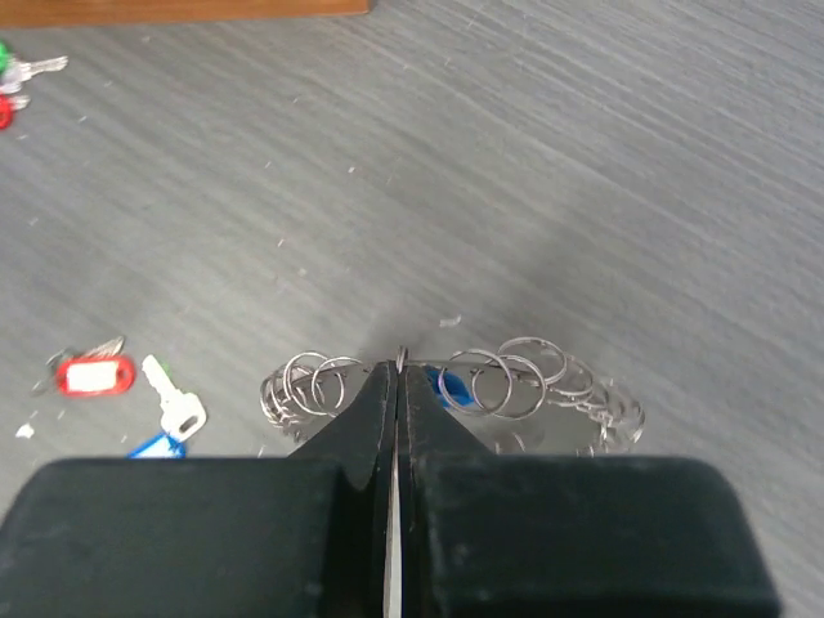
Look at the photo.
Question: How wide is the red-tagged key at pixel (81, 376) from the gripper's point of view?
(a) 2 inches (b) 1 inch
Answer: (b)

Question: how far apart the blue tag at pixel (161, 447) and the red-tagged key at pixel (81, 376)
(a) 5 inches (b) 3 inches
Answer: (b)

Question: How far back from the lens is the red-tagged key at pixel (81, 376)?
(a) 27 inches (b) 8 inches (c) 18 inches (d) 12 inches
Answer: (d)

